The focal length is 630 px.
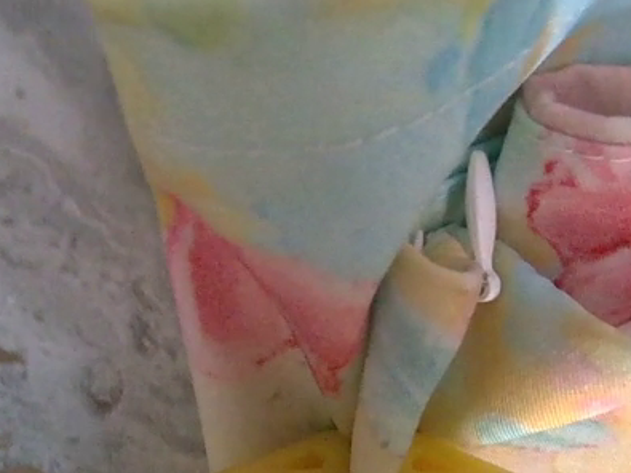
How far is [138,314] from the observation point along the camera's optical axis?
0.260 ft

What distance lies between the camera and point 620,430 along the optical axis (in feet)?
0.322

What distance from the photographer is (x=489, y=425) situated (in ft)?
0.279

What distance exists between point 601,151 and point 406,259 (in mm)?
30

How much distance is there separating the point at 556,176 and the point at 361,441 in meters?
0.042

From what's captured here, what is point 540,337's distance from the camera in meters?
0.082

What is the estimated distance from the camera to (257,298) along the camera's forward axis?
0.076 m

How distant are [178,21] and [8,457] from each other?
0.058m

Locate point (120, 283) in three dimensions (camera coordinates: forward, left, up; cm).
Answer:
(7.7, 2.4, -0.6)

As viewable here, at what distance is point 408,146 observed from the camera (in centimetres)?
7.1

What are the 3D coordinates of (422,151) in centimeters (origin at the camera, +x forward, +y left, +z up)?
(7.2, -1.2, 1.0)

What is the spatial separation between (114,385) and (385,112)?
0.048 m

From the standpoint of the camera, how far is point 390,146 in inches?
2.77

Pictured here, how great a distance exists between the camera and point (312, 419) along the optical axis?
8.4 cm

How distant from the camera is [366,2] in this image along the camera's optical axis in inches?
2.53

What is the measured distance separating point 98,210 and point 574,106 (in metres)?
0.062

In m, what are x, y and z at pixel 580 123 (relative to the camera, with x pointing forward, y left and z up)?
(0.078, -0.034, 0.014)
